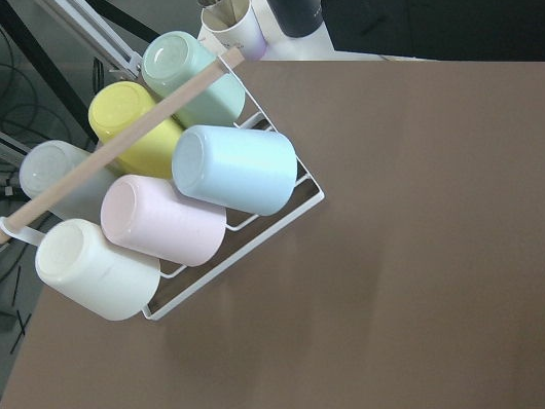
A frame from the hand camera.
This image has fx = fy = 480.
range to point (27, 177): 47.1 cm.
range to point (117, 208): 39.6 cm.
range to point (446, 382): 39.9 cm.
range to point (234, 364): 47.1 cm.
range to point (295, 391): 44.1 cm.
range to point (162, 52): 45.5 cm.
